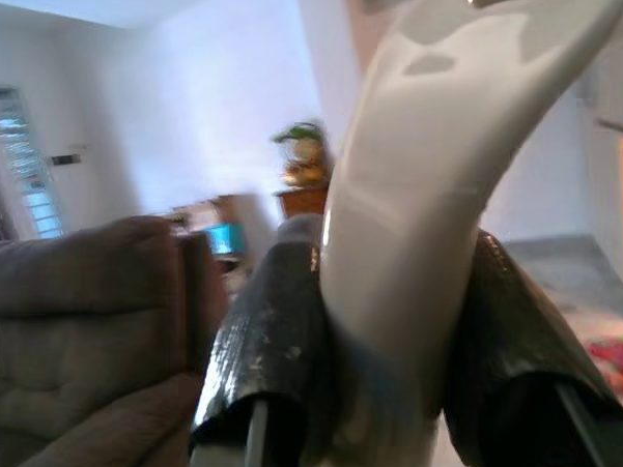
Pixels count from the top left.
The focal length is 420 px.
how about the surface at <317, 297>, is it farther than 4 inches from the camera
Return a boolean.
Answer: False
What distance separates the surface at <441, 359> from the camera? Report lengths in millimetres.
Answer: 66 millimetres
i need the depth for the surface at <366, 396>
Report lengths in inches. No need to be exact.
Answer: 3 inches
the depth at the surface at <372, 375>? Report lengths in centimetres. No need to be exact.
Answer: 6 centimetres
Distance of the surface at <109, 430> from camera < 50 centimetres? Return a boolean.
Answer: False
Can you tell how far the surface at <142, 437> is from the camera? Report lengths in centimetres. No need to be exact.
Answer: 87 centimetres
